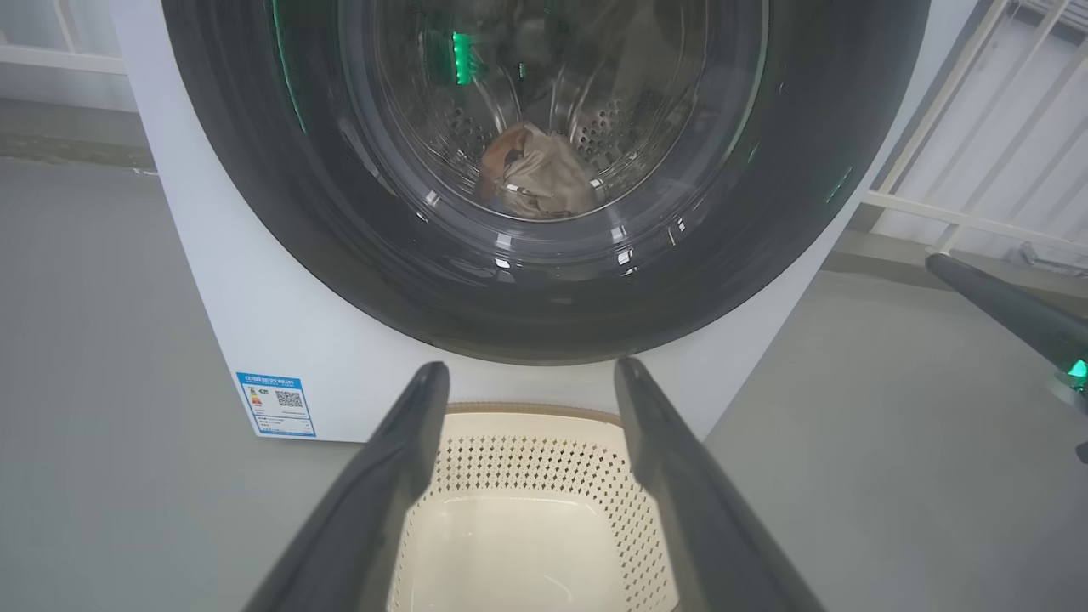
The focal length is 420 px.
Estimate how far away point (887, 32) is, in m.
0.243
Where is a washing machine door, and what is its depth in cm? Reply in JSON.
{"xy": [545, 314], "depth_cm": 35.8}
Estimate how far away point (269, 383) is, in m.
0.437
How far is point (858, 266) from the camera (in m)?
1.205
